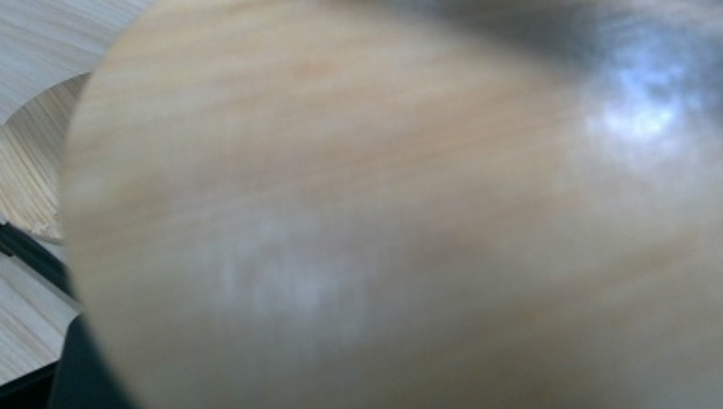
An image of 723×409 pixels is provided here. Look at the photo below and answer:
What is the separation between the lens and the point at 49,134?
0.120 m

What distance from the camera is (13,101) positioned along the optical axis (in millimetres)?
250

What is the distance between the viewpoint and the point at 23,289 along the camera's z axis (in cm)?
19.1

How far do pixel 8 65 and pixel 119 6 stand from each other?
87 mm

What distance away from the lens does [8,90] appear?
0.255m

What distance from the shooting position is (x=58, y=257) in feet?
0.610

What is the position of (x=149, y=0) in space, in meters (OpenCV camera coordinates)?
(-0.165, -0.159, 0.313)

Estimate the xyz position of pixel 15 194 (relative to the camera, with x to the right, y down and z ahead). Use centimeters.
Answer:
(-9.3, -0.3, 10.9)

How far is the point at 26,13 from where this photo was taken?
29.5cm

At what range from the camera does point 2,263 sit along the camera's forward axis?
19.7 cm

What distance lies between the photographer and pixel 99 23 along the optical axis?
0.296 metres

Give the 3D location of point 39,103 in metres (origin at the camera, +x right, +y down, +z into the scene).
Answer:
(-0.099, -0.031, 0.125)

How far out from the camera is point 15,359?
17.6 centimetres

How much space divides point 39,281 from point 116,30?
0.191 m
